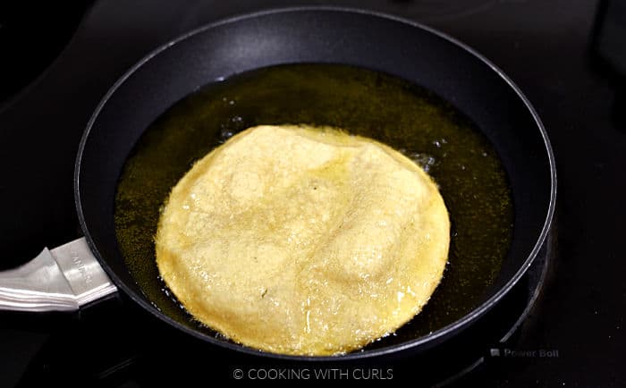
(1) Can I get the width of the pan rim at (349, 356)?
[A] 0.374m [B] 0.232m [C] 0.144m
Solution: [B]
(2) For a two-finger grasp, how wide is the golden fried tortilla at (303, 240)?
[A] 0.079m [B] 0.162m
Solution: [B]
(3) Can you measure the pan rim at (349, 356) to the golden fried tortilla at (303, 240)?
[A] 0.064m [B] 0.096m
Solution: [B]
